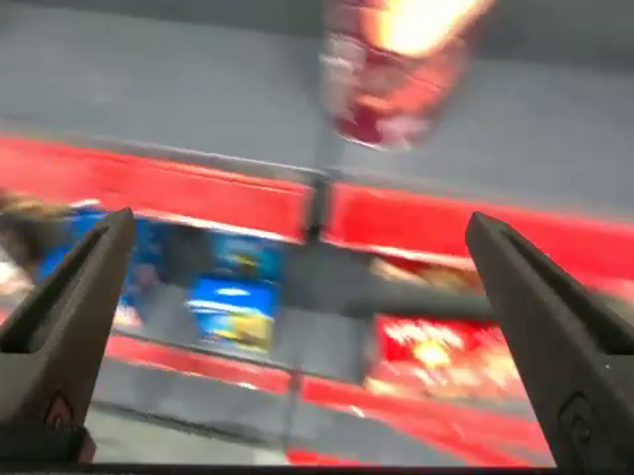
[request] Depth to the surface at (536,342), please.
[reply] The depth is 0.095 metres.
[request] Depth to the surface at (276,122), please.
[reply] The depth is 0.284 metres.
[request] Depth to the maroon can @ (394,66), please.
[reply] The depth is 0.228 metres.
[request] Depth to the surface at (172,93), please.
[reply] The depth is 0.296 metres.
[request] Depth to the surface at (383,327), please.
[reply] The depth is 0.529 metres.
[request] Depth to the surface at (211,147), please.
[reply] The depth is 0.270 metres.
